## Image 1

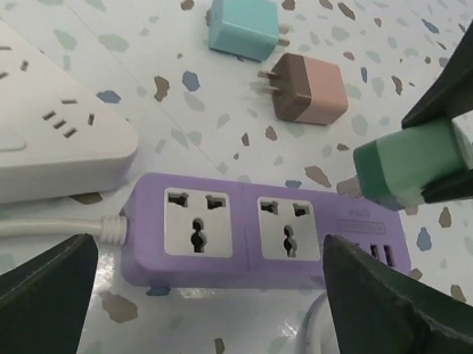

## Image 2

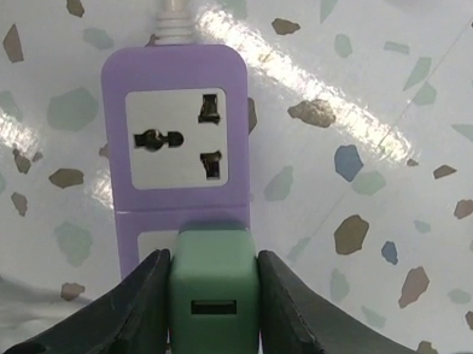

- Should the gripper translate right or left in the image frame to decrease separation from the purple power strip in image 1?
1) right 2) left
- 1
